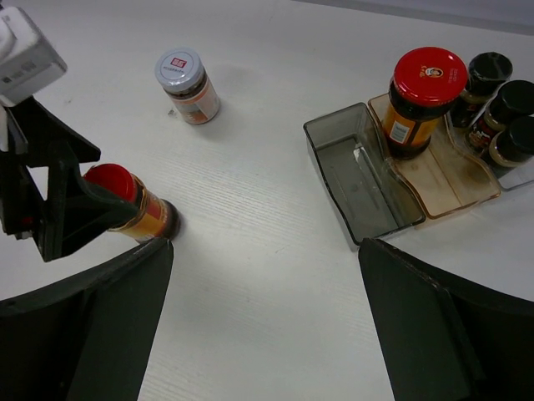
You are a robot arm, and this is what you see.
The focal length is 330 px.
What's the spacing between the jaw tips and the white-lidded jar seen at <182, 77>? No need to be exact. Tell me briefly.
It's 33 centimetres.
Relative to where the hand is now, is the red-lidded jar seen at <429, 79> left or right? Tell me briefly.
My answer: right.
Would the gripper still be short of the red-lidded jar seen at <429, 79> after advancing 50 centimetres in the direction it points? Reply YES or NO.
NO
